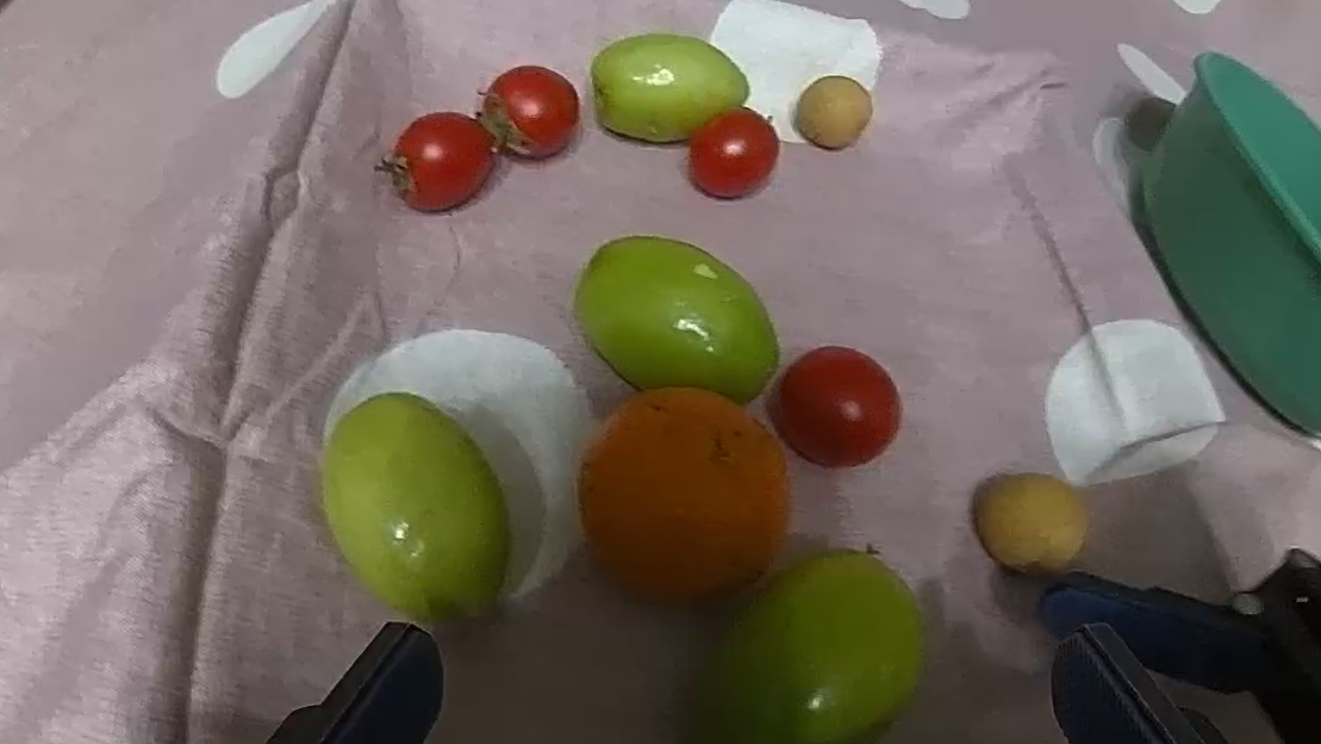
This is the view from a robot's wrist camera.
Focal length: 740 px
[INFO] the orange_width: 4.1 cm.
[INFO] the orange z distance from camera: 13.1 cm.
